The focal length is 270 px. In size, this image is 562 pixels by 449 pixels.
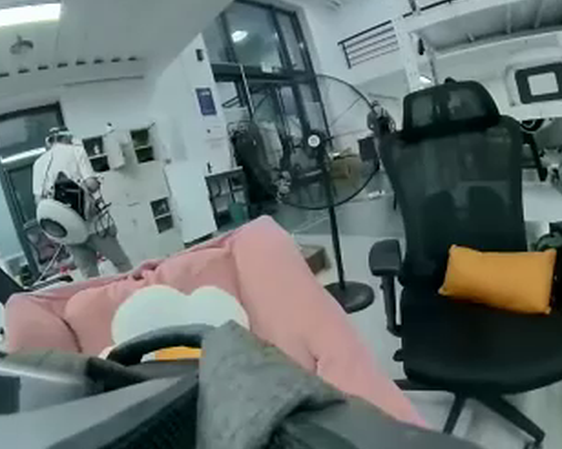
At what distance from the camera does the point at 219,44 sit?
15.149ft

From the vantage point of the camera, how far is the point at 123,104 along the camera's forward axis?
318.2 centimetres

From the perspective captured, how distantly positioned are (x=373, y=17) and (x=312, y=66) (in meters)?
2.131

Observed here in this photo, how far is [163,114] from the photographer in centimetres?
362.0

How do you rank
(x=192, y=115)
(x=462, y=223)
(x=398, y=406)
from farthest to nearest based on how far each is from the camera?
(x=192, y=115)
(x=462, y=223)
(x=398, y=406)

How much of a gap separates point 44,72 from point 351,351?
4064 millimetres

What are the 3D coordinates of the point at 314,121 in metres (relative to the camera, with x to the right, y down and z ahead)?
(0.222, -0.636, 1.707)

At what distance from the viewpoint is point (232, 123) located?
4.693 metres

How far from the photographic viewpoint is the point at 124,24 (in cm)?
233.8

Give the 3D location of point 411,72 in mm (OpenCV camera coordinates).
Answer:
(568, -632, 1090)

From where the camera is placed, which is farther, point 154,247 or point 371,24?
point 371,24

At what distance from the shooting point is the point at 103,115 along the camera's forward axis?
9.824 ft

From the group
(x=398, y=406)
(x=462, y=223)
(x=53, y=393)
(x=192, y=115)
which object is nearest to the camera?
(x=53, y=393)

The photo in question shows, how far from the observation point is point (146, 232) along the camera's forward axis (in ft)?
10.153

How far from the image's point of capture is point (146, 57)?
3186 millimetres

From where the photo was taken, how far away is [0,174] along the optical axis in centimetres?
225.5

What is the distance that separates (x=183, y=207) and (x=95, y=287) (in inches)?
120.63

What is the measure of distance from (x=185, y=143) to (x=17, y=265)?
2900 millimetres

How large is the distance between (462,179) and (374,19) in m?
7.613

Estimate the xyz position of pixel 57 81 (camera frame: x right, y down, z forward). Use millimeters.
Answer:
(-2615, -1857, 2478)

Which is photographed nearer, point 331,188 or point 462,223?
point 462,223

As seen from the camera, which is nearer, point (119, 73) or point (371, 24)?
point (119, 73)

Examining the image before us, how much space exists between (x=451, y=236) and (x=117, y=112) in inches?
150.77
